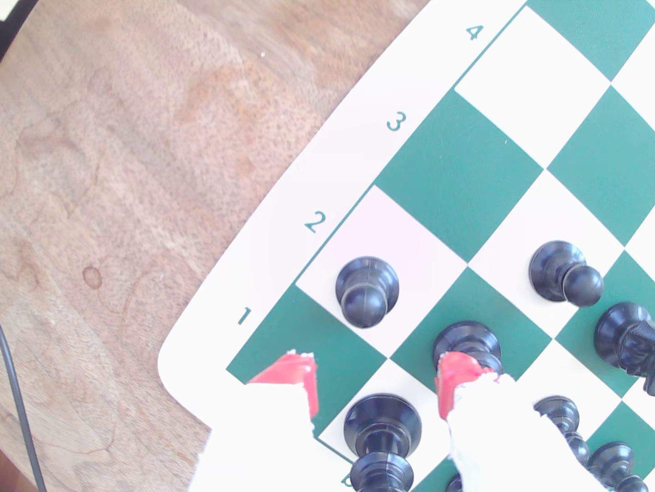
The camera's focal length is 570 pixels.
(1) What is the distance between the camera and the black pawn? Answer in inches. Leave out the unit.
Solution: 5.6
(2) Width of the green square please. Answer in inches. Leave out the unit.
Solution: 1.4
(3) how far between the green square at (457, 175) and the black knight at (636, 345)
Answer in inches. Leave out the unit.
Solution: 3.0
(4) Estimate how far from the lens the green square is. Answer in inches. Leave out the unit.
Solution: 6.5
